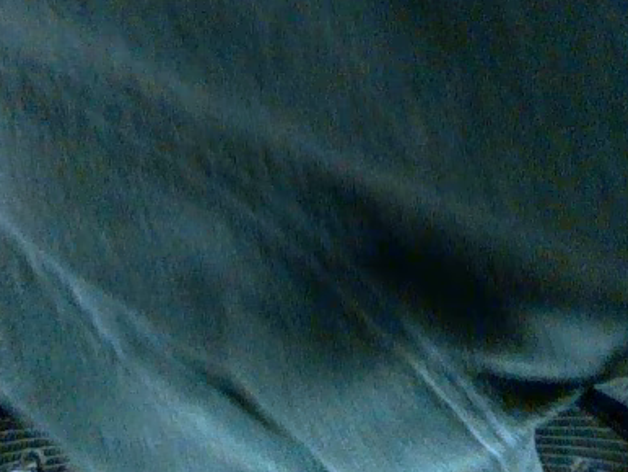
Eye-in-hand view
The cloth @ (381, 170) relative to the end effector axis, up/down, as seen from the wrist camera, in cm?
Up by 3.7 centimetres.
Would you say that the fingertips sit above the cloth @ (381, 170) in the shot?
No.
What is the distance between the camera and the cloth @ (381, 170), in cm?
9.6 centimetres.
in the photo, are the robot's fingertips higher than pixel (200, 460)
Yes.
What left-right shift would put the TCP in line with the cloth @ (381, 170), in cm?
Right by 1.4 centimetres.
